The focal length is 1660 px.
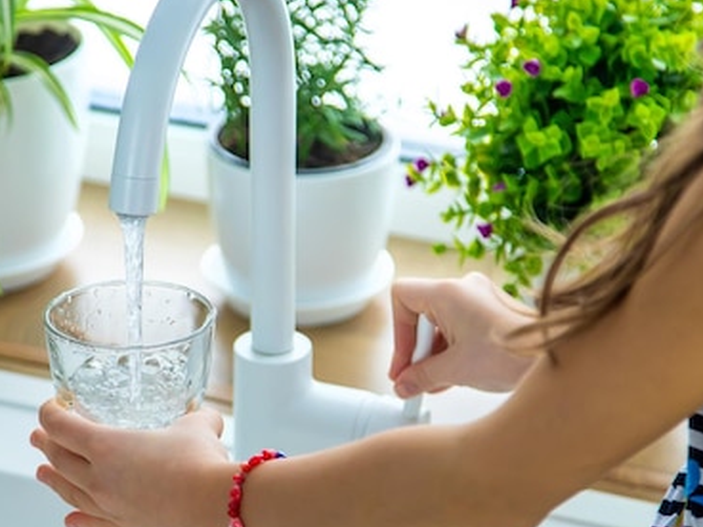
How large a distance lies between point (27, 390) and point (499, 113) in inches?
16.5

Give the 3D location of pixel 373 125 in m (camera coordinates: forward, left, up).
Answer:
(1.33, -0.02, 0.11)

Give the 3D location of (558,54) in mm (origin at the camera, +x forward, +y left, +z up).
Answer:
(1173, -145, 147)

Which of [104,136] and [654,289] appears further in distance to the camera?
[104,136]

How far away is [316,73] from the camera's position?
4.18 feet

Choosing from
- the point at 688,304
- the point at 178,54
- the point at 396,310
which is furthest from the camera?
the point at 396,310

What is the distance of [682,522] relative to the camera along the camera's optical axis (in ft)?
2.87

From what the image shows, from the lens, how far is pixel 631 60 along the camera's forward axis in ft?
3.80

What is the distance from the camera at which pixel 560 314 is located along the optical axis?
697 mm

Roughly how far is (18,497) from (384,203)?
1.22ft

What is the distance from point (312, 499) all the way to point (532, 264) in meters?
0.46

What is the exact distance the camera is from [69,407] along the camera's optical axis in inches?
36.4

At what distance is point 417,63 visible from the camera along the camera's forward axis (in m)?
1.55

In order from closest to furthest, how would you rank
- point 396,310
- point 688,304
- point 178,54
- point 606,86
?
1. point 688,304
2. point 178,54
3. point 396,310
4. point 606,86

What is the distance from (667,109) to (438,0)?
0.42 m

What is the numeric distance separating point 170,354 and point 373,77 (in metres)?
0.60

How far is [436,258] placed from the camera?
4.94 feet

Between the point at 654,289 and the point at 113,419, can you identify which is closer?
the point at 654,289

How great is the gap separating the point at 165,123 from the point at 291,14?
48 centimetres

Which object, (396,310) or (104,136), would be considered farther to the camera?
(104,136)

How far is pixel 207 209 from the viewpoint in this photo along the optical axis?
1.57 m

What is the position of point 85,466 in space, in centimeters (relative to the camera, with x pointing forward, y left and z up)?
(88, 14, -11)

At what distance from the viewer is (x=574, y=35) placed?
1180mm
